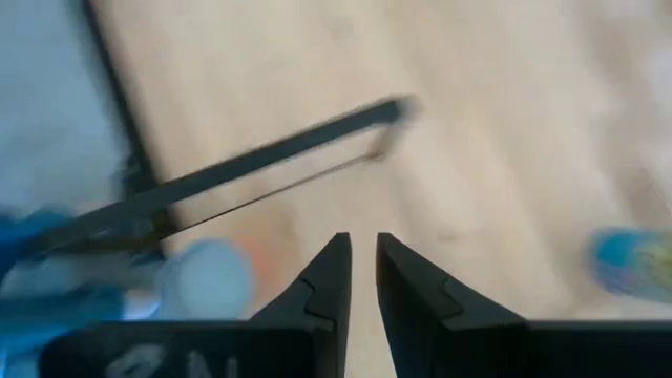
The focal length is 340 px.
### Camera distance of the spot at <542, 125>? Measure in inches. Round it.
14

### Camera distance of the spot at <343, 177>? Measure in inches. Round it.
12

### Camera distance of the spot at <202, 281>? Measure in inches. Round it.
9

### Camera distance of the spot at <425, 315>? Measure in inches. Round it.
3

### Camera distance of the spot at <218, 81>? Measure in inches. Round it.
14

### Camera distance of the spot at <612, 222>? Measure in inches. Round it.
13

